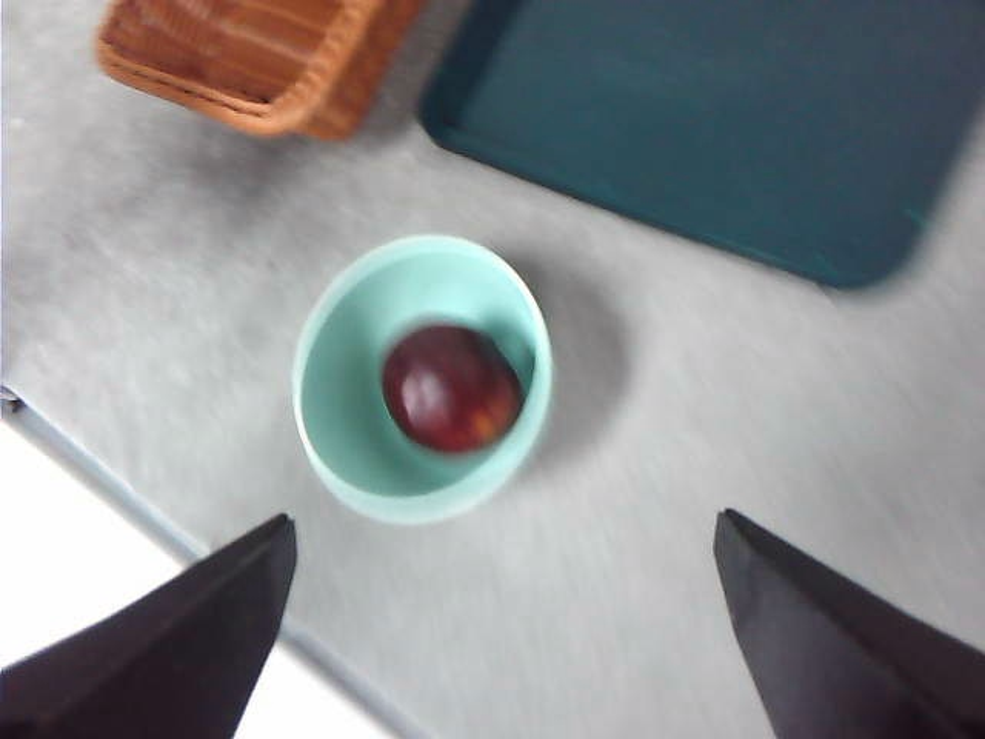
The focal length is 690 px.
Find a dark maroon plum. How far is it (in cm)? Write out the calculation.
Pixel: (453, 396)
Edges: (420, 328), (479, 446)
Span in the image = √((479 − 420)² + (446 − 328)²) = 132 px
Actual span ≈ 5.7 cm
Distance from the camera = focal length × actual span ÷ span in the image = 690 × 5.7 ÷ 132 = 29.8 cm
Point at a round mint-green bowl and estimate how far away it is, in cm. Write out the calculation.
Pixel: (419, 280)
Edges: (422, 236), (422, 522)
Span in the image = 522 − 236 = 286 px
Actual span ≈ 12.9 cm
Distance from the camera = focal length × actual span ÷ span in the image = 690 × 12.9 ÷ 286 = 31.1 cm
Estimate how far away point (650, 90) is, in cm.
35.6
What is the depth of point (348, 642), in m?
0.333
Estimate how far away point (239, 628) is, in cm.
10.1
